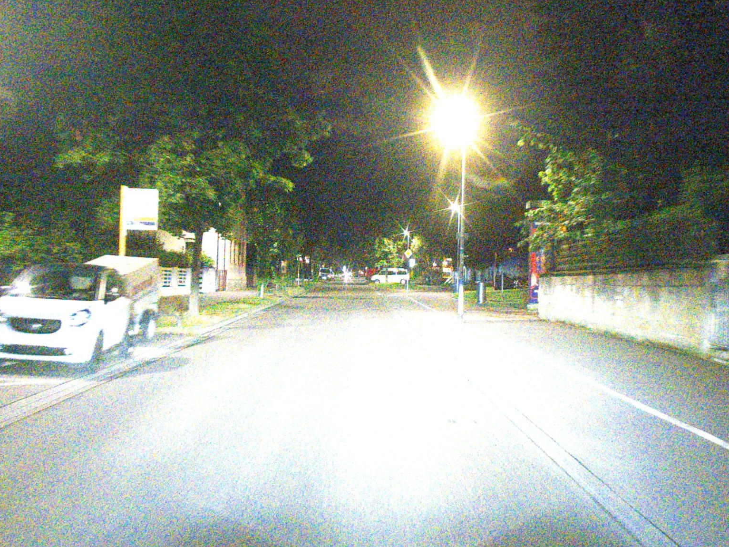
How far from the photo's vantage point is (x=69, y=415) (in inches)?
323

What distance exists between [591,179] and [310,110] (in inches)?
342

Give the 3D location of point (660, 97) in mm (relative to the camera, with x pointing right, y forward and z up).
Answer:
(8160, 21005, 4611)

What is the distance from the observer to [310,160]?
22.8 metres

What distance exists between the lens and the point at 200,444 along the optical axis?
6903 millimetres

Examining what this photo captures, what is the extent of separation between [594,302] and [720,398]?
10.9 m

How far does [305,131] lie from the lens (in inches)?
902

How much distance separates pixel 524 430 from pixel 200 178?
1455 cm

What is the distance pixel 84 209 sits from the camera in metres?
25.2

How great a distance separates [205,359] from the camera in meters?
13.9

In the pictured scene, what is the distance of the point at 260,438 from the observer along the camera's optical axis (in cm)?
721

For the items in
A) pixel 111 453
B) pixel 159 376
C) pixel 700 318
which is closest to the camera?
pixel 111 453

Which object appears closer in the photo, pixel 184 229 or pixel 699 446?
pixel 699 446

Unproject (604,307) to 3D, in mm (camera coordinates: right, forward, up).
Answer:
(5981, 19062, -791)

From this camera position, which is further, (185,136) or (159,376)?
(185,136)

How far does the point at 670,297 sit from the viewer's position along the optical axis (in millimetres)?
15068

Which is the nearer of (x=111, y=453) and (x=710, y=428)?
(x=111, y=453)

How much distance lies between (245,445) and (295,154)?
1730 cm

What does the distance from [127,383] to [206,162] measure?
1117cm

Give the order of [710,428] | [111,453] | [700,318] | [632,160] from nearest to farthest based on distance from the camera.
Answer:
1. [111,453]
2. [710,428]
3. [700,318]
4. [632,160]

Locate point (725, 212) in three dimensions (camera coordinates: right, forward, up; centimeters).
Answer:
(631, 1331, 102)

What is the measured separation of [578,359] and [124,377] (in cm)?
751

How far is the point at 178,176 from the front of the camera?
1947 centimetres
